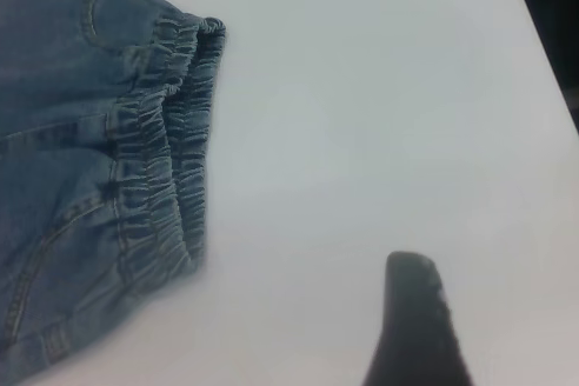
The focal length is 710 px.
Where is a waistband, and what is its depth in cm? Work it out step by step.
Position in the image: (165, 157)
Opposite edges: (112, 144), (203, 153)
Size in pixels = sqrt((203 - 112)^2 + (153 - 144)^2) = 91 px
Real size ≈ 7.1 cm
Depth = focal length * real size / size in pixels = 710 * 7.1 / 91 = 55.4 cm
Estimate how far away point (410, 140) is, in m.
0.505
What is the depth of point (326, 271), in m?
0.460
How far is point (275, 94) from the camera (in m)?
0.543
